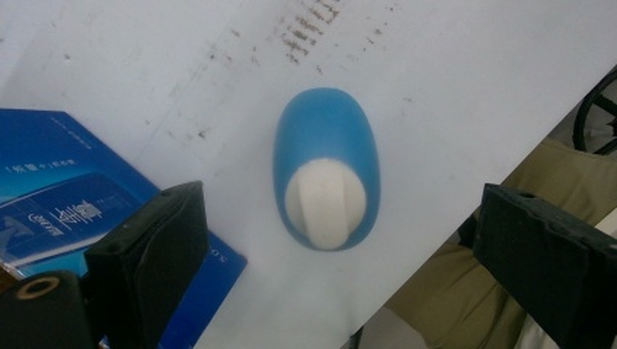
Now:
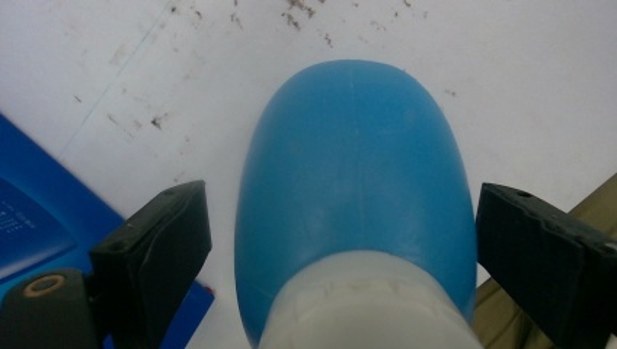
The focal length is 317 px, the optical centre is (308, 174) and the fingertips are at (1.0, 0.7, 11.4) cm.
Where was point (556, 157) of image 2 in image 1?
[490, 140]
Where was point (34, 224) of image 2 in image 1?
[130, 204]
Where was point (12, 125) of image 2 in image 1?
[101, 143]
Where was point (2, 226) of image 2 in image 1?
[114, 204]
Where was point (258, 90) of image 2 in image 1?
[272, 107]
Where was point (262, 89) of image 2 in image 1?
[275, 106]
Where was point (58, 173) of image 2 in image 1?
[135, 175]
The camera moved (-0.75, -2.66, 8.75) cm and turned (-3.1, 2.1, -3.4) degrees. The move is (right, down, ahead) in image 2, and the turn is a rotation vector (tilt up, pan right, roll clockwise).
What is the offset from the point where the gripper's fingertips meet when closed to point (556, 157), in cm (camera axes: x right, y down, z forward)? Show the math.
In image 1: (490, 140)
Lens distortion: small
Corrected for the turn = (490, 140) rotated by (3.1, -2.1, 3.4) degrees = (478, 134)
Disparity in x = 478 - 556 = -78 px
Pixels from centre = 478 - 308 = 170 px
Depth = (focal length × move right - pixels from centre × move ahead) / disparity = (317 × (-0.75) - 170 × 8.75) / (-78) = (-237.75 - 1487.5) / (-78) = -1725.25 / (-78) = 22.1 cm
Right of the camera ≈ 17.5 cm
Down from the camera ≈ -1.2 cm
Offset = (right, down, depth) - fingertips = (17.5, -1.2, 22.1) - (1.0, 0.7, 11.4) = (16.5, -1.9, 10.7) cm
Would the fingertips close on that exact spot? no
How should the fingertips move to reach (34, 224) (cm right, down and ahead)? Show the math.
In image 1: (130, 204)
Lens distortion: small
Corrected for the turn = (130, 204) rotated by (3.1, -2.1, 3.4) degrees = (114, 176)
Disparity in x = 114 - 34 = 80 px
Pixels from centre = 114 - 308 = -194 px
Depth = (focal length × move right - pixels from centre × move ahead) / disparity = (317 × (-0.75) - (-194) × 8.75) / 80 = (-237.75 - (-1697.5)) / 80 = 1459.75 / 80 = 18.2 cm
Right of the camera ≈ -16.0 cm
Down from the camera ≈ 2.9 cm
Offset = (right, down, depth) - fingertips = (-16.0, 2.9, 18.2) - (1.0, 0.7, 11.4) = (-17.0, 2.2, 6.8) cm
Would the fingertips close on that exact spot? no
